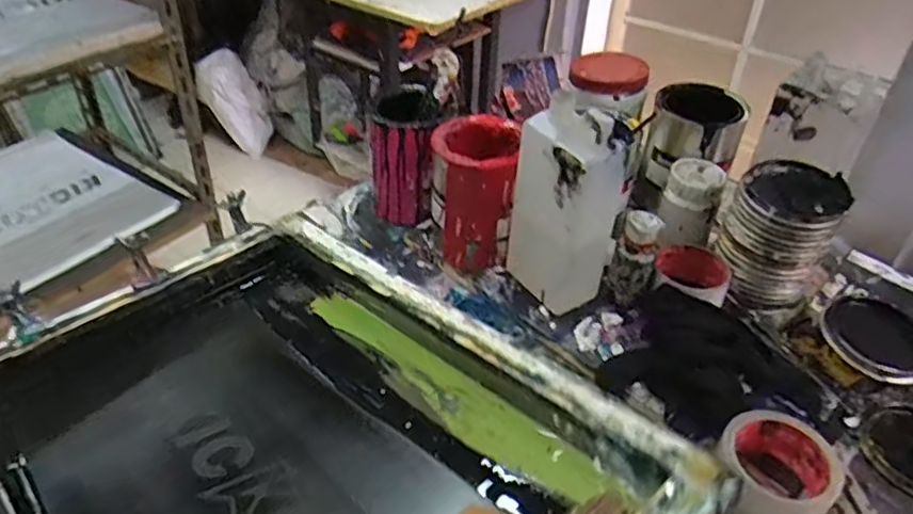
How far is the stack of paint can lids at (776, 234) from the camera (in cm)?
70.0
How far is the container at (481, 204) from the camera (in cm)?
74.9
